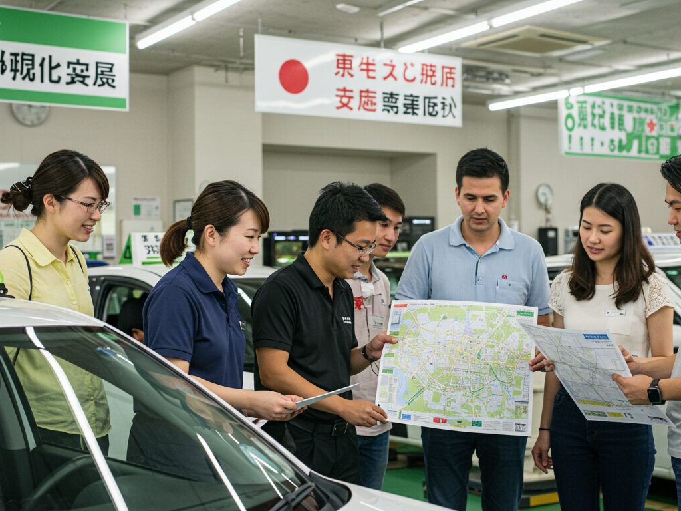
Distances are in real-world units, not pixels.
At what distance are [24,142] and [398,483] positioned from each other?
328 inches

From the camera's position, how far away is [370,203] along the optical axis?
251 cm

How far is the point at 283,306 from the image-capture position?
96.6 inches

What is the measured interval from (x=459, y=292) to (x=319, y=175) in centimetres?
1176

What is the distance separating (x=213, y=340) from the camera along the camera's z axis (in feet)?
7.66

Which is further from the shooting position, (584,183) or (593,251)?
(584,183)

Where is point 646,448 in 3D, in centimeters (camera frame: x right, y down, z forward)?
(94, 59, 266)

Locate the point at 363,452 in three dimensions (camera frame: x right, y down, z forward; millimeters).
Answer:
(81, 695, 3069)

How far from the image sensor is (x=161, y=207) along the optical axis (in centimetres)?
1262

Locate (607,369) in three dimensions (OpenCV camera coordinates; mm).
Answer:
(710, 304, 2298)

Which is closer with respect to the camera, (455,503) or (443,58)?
(455,503)

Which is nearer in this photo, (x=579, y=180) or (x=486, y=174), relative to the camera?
(x=486, y=174)

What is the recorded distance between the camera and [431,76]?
829 cm

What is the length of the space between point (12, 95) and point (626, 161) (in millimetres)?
12945

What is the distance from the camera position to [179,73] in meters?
12.4

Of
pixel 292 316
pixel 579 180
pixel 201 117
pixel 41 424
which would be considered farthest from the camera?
pixel 579 180

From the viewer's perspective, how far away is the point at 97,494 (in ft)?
5.53

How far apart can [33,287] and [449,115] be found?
631 cm

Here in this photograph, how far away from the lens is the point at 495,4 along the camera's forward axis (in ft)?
30.7

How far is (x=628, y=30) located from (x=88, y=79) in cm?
648

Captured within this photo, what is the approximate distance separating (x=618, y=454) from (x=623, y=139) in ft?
29.7

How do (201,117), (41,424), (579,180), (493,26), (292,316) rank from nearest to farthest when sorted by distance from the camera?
(41,424) < (292,316) < (493,26) < (201,117) < (579,180)

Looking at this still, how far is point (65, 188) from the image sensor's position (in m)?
2.67
